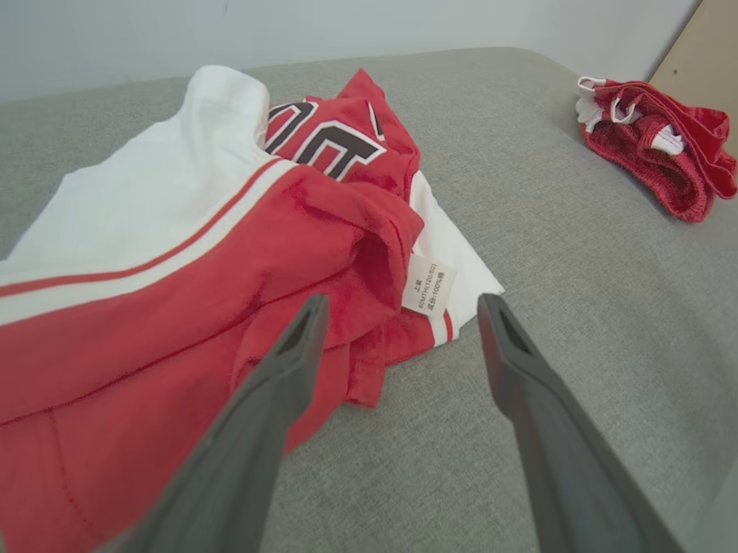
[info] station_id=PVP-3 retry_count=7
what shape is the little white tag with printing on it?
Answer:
it's roughly rectangular.
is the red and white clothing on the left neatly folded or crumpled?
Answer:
crumpled
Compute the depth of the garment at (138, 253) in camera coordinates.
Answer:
0.143 meters.
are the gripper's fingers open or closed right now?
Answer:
open
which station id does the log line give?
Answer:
PVP-3
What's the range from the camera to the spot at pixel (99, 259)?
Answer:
0.139 meters.
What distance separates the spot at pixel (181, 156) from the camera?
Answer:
0.159 meters.
